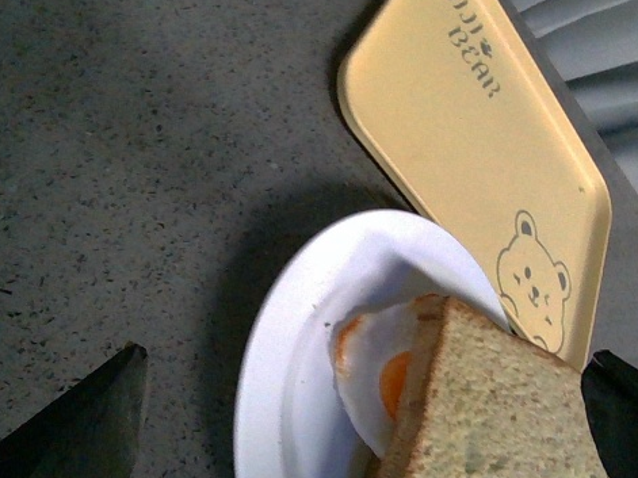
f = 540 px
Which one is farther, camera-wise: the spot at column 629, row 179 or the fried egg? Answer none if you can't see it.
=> The spot at column 629, row 179 is farther.
